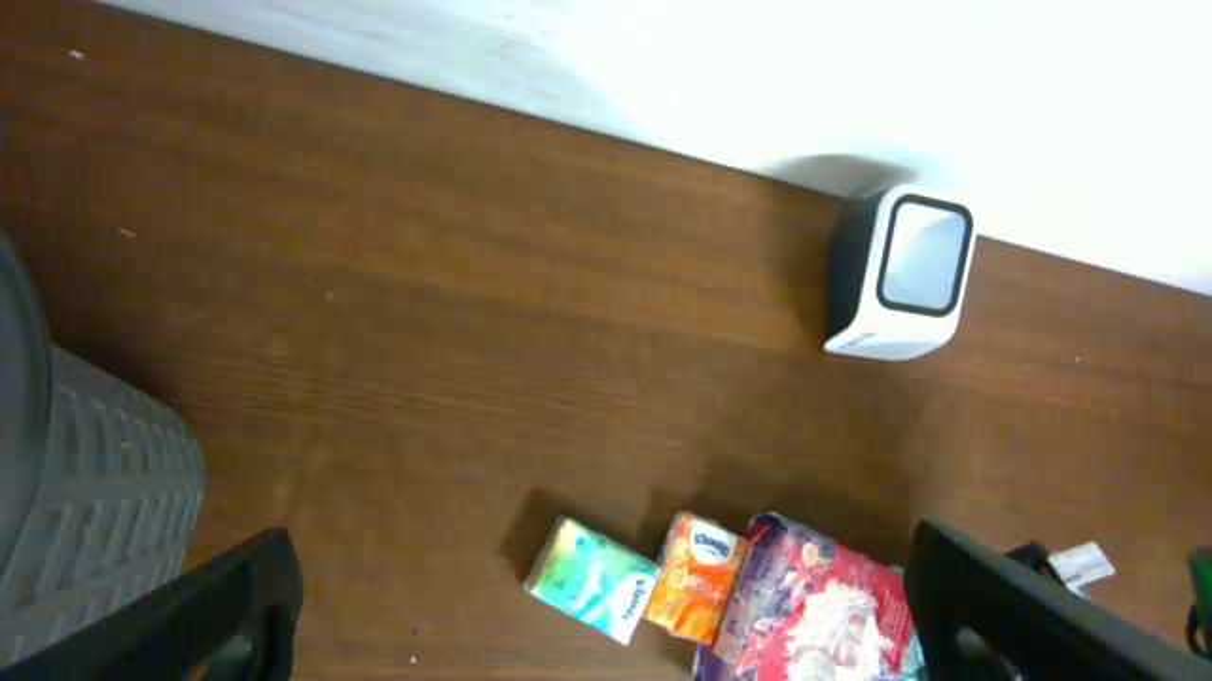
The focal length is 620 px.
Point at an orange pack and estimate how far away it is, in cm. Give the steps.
Pixel: (705, 549)
Endpoints: (673, 634), (713, 524)
Apparent size = √((713 - 673)² + (634 - 524)²) = 117 px
Real size ≈ 7.7 cm
Depth = focal length · real size / apparent size = 620 · 7.7 / 117 = 40.8 cm
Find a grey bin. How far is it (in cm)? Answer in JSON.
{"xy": [103, 471], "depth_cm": 21.6}
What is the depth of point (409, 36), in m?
0.41
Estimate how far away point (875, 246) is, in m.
0.45
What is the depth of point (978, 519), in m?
0.52
